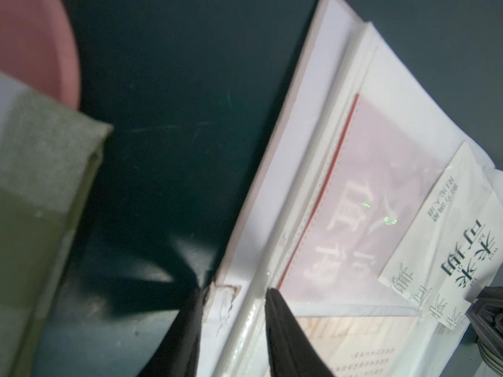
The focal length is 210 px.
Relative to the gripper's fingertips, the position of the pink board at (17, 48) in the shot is higher.
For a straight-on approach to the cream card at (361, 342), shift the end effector 9 centimetres to the right and 7 centimetres down.
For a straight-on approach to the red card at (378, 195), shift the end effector 8 centimetres to the right and 3 centimetres up.
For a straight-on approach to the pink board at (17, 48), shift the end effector 5 centimetres to the left and 9 centimetres up.
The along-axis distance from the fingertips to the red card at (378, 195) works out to 4 centimetres.
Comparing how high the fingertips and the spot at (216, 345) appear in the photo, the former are higher.
